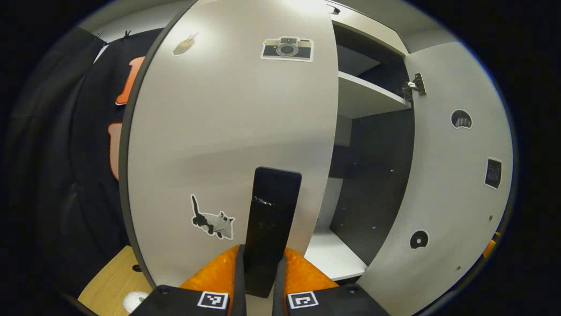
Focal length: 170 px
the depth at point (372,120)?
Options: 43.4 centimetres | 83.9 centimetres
43.4 centimetres
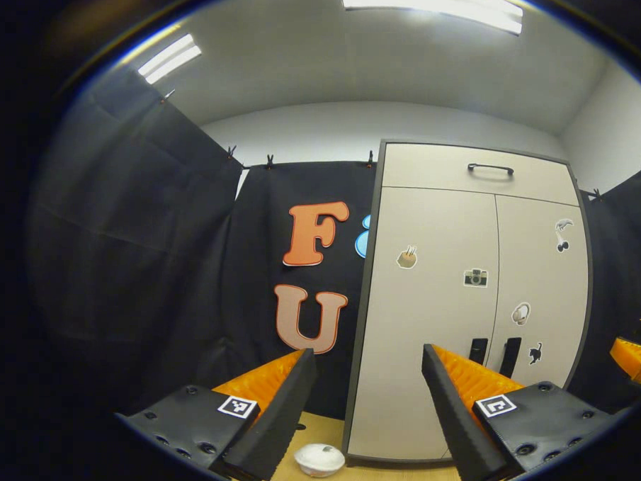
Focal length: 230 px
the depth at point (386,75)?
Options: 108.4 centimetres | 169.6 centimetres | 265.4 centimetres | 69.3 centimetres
169.6 centimetres
